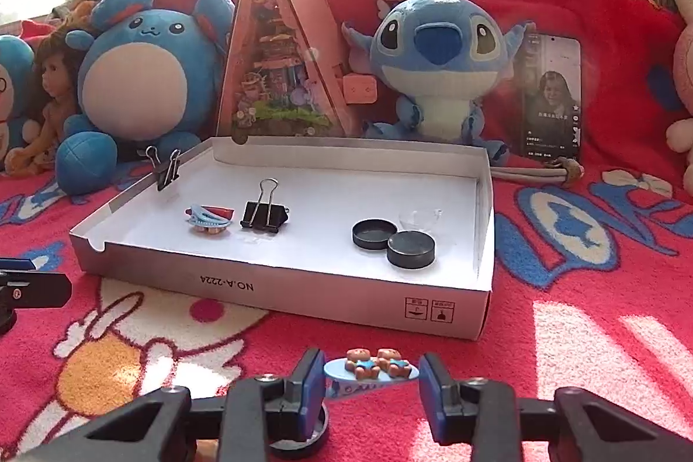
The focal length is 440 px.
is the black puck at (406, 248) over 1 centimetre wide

Yes.

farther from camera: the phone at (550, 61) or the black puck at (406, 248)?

The phone.

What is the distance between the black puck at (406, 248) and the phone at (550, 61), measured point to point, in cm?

34.2 centimetres.

